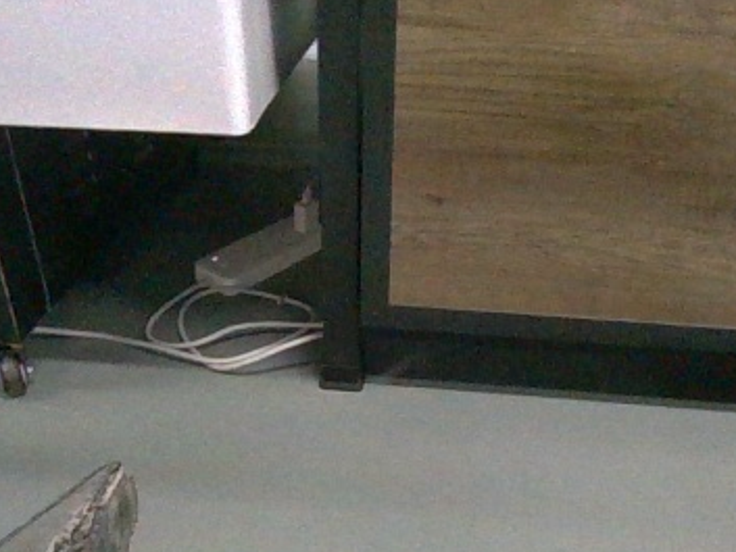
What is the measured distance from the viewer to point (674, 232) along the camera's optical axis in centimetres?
79.5

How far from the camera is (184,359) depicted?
3.310 ft

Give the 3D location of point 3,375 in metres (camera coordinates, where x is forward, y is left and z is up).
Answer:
(0.931, 0.407, -0.112)

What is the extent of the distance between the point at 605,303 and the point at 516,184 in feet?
0.516

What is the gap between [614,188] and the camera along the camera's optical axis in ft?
2.570

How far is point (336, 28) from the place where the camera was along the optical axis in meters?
0.754

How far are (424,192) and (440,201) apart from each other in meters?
0.018

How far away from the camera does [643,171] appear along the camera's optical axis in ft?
2.536

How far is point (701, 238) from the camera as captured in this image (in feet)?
2.608

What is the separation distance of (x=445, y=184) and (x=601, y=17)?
0.203m

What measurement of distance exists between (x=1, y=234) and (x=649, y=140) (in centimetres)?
68.3

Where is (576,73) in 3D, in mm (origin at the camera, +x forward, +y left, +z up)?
(742, -185, 179)

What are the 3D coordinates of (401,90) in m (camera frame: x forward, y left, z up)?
(0.769, -0.031, 0.169)

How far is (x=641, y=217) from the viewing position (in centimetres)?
79.3

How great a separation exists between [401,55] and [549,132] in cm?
15.2

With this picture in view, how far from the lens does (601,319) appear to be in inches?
33.42

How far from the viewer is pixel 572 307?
2.767ft

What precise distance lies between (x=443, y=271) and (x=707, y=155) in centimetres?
27.2
